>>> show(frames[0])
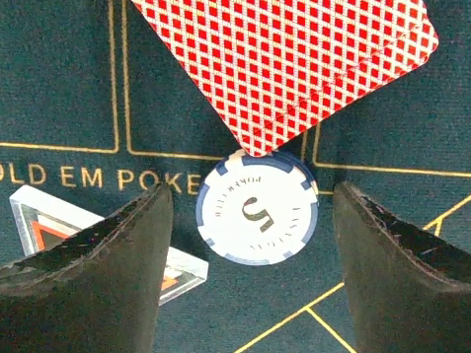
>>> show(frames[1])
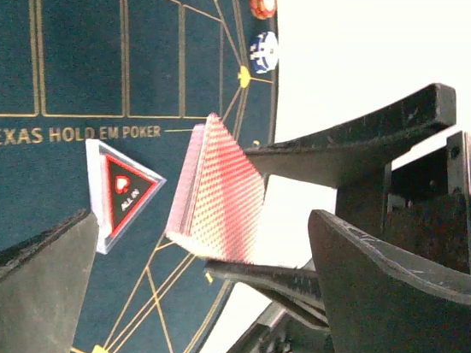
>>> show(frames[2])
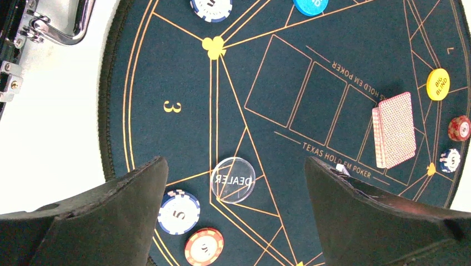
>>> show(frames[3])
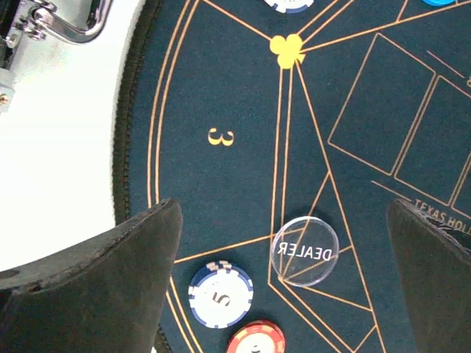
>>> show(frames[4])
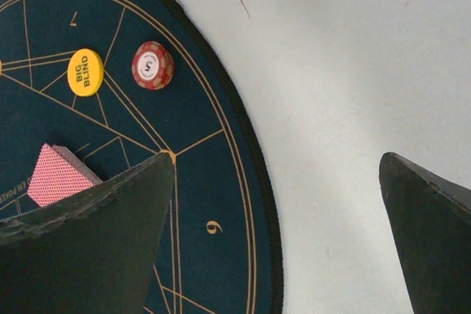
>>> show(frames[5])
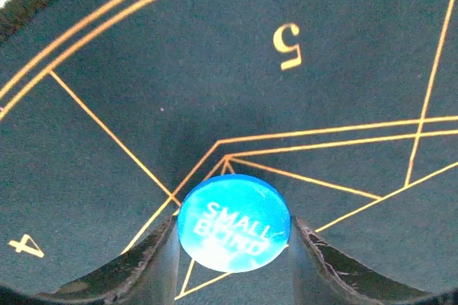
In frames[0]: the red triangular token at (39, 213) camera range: 14 cm
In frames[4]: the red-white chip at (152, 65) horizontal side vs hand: Left
